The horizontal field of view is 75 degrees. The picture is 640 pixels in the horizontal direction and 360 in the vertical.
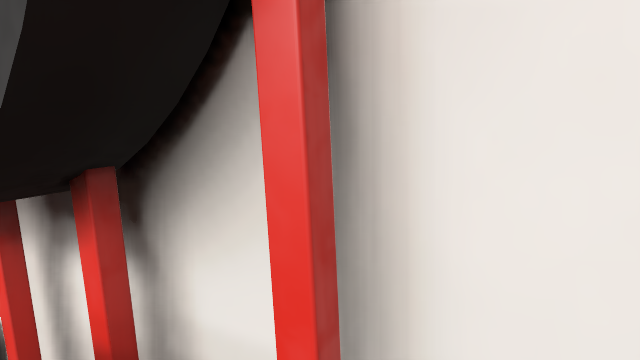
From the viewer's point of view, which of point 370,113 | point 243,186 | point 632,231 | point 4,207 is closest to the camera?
point 632,231

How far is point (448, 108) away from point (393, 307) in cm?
9.2

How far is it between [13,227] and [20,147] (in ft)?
0.700

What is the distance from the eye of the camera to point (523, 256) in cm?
15.7

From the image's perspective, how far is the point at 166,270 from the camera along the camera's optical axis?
11.39 inches

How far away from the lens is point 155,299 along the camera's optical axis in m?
0.303

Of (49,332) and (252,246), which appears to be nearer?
(252,246)

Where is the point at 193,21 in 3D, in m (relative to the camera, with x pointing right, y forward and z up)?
(-0.057, 0.187, 0.071)

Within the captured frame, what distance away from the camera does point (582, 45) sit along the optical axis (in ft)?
0.448

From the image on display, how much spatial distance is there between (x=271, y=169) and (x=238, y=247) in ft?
0.320

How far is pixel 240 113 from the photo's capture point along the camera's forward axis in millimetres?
227

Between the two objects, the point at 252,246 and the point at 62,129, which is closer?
the point at 62,129

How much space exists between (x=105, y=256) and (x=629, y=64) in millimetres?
273

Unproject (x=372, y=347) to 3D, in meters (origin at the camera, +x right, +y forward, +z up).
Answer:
(0.025, 0.202, -0.081)

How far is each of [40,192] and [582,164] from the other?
0.290 m

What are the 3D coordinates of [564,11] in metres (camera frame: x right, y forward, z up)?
(0.081, 0.138, 0.056)

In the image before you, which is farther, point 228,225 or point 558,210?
point 228,225

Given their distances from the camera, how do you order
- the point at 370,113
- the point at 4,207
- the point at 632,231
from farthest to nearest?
1. the point at 4,207
2. the point at 370,113
3. the point at 632,231

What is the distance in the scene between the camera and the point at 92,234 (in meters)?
0.250

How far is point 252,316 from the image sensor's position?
24.7 centimetres

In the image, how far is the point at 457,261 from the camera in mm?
171

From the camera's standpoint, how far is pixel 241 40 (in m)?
0.219

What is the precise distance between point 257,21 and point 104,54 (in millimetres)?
67
